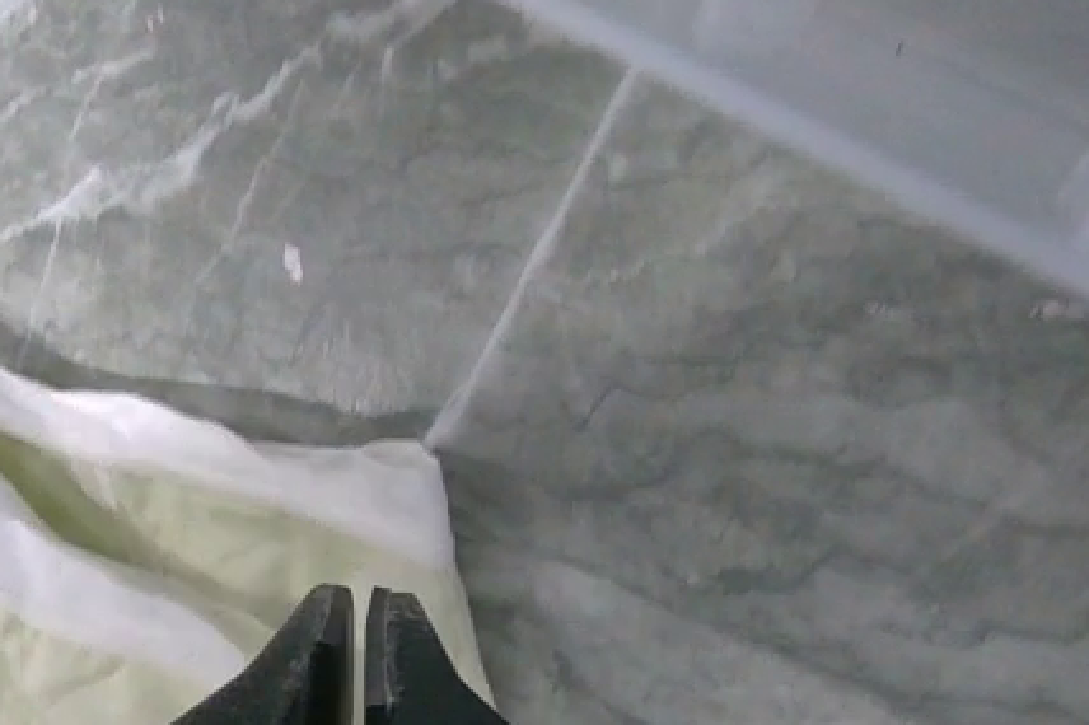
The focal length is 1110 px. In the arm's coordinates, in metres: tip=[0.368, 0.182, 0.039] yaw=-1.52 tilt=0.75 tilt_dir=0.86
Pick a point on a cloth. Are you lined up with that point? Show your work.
Cloth: at (97, 543)
Where the gripper would land if lowered straight down: (467, 544)
Offset right in the picture ~ -0.074 m
Offset up in the picture ~ -0.015 m
Picture right, in the arm's axes = (cos(yaw), sin(yaw)) = (cos(-1.52), sin(-1.52)) = (0.051, -0.999)
Picture up, in the arm's axes = (-sin(yaw), cos(yaw)) = (0.999, 0.051)
Move = offset right * picture right + offset up * picture up = -0.074 * (0.051, -0.999) + (-0.015) * (0.999, 0.051) = (-0.019, 0.073) m
New position = tip + move = (0.368, 0.182) + (-0.019, 0.073) = (0.349, 0.255) m
Length of the move = sqrt((-0.019)**2 + 0.073**2) = 0.075 m
Lined up (within 0.02 m)? 0.075 >= 0.02, so no
